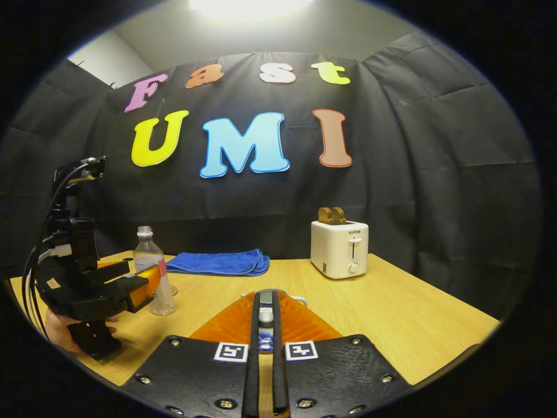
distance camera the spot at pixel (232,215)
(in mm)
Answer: About 670 millimeters.
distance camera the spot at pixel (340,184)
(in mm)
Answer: About 703 millimeters.
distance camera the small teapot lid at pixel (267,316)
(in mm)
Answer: About 104 millimeters.
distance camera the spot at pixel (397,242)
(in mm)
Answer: About 638 millimeters.
